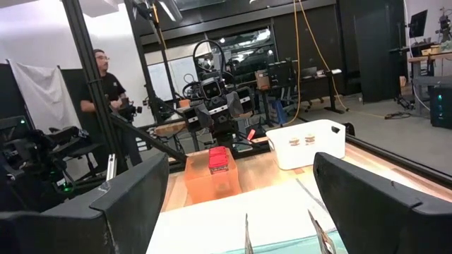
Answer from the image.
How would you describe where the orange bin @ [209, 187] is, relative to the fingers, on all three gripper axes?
left 1.9 inches, down 10.2 inches, forward 13.5 inches
